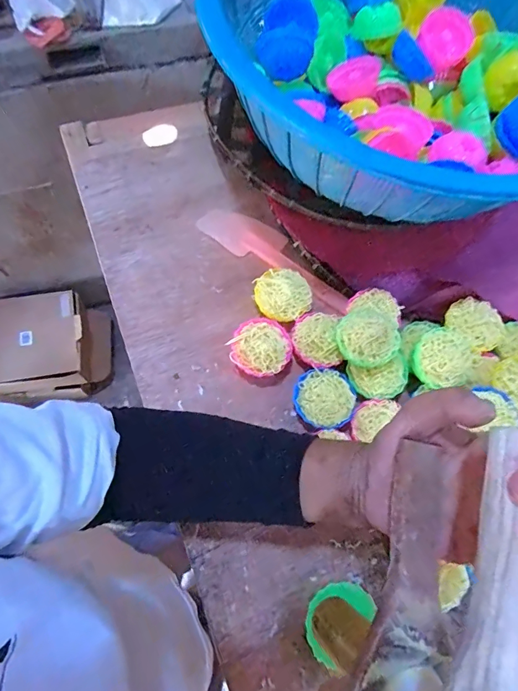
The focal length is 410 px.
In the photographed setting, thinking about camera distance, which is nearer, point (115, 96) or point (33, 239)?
point (115, 96)

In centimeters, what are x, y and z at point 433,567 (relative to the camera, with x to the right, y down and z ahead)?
(10.0, 12.8, 23.7)

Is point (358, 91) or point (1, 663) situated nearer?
point (1, 663)

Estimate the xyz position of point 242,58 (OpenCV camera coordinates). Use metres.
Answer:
(-0.016, -0.280, 0.402)

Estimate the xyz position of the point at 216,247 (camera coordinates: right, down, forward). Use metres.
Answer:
(-0.050, -0.115, 0.487)

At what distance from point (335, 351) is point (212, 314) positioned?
0.14 m

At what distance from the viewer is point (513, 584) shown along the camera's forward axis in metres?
0.18

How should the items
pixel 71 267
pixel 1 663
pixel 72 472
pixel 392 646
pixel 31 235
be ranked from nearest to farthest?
pixel 1 663
pixel 392 646
pixel 72 472
pixel 31 235
pixel 71 267

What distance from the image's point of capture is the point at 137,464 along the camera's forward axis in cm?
32.5

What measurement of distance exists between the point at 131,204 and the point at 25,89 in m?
0.48

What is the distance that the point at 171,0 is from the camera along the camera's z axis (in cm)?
70.4

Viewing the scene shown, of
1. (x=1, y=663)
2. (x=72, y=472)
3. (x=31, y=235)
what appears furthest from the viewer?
(x=31, y=235)

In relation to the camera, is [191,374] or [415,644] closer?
[415,644]

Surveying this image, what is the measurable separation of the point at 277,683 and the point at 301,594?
0.07m

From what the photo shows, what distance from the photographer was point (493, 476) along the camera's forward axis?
7.48 inches

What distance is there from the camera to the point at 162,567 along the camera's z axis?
0.48 m

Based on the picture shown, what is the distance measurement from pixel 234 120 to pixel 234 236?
5.91 inches

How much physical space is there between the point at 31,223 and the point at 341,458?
1033 mm

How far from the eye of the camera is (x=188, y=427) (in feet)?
1.07

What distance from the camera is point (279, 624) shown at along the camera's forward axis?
0.36m

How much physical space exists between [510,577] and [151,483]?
24.2 centimetres

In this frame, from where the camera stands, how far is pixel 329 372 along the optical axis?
0.42 meters

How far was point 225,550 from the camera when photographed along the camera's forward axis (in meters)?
0.37
